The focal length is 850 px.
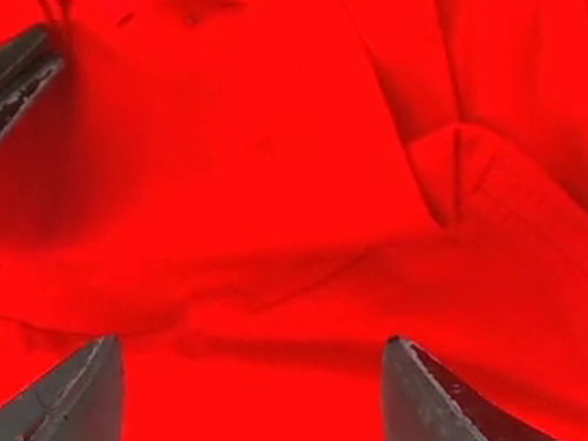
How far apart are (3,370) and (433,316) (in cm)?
15.2

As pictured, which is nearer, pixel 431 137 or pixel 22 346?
pixel 431 137

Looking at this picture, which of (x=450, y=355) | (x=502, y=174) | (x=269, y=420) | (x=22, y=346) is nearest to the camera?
(x=502, y=174)

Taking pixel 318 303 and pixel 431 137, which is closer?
pixel 431 137

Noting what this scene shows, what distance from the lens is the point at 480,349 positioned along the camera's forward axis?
200 mm

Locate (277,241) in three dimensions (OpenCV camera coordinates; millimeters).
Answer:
(-4, 5, 202)

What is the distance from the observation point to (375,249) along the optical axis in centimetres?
20.0

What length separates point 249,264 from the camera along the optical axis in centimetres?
21.5

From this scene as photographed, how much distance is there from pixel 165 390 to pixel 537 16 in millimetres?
142

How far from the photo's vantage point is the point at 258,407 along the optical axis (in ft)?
0.76

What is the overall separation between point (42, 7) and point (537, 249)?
135 mm

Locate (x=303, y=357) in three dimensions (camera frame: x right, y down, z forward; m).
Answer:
(0.002, 0.036, 0.221)

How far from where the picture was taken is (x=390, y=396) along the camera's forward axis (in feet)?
0.47

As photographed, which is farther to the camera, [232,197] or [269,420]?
[269,420]

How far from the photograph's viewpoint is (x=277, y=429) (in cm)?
23.2

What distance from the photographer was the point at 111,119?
0.751ft

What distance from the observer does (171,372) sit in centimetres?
23.8

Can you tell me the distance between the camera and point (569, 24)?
0.584 ft

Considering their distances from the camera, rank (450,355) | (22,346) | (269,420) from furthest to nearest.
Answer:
(22,346)
(269,420)
(450,355)

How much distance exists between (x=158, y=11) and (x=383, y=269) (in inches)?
3.32

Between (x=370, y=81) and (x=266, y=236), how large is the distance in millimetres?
44

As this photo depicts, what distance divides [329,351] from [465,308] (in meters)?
0.04

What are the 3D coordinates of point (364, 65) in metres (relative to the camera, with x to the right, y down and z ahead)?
(0.015, -0.034, 0.191)
